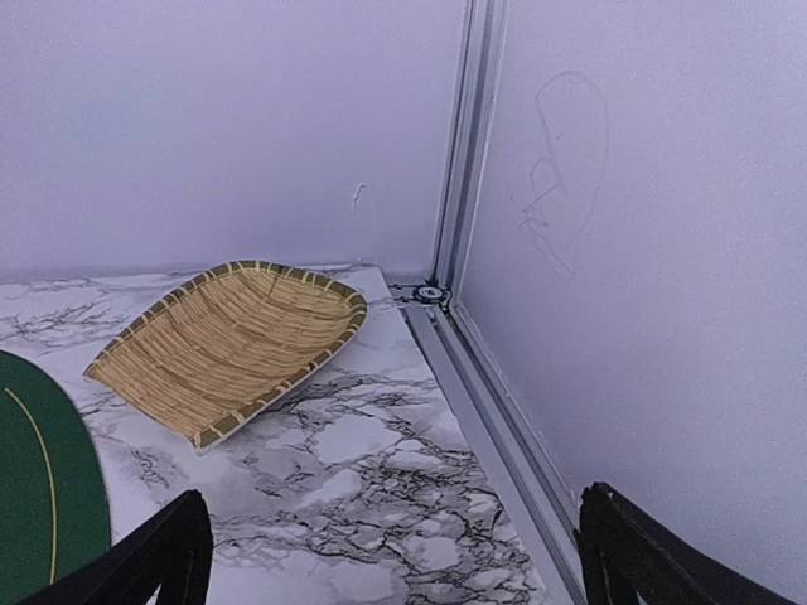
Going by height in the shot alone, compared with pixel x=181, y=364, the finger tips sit lower.
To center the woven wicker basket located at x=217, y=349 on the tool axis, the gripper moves 14.0 centimetres left and 9.1 centimetres down.
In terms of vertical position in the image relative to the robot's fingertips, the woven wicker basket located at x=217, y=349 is further up.
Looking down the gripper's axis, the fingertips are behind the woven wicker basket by 21.5 centimetres.
